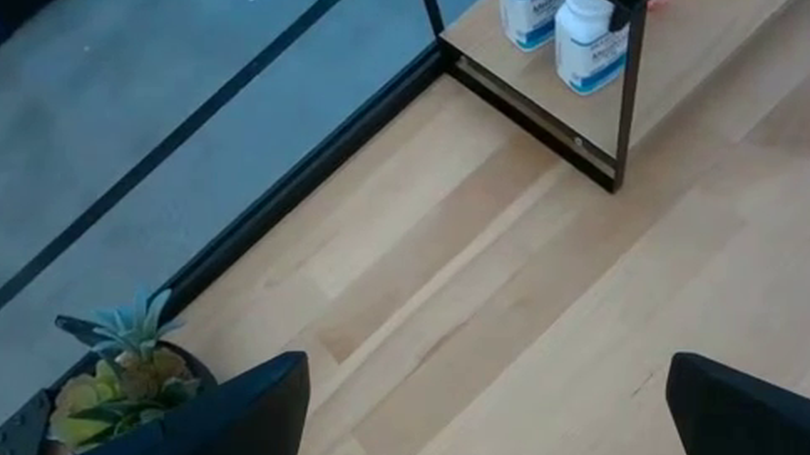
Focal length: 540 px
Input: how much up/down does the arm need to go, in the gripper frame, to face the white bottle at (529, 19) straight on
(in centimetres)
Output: 11.0 up
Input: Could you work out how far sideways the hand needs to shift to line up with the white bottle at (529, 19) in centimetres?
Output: 5.9 right
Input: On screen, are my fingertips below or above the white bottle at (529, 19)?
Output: below
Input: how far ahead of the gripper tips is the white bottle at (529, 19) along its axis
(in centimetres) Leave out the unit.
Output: 35.3
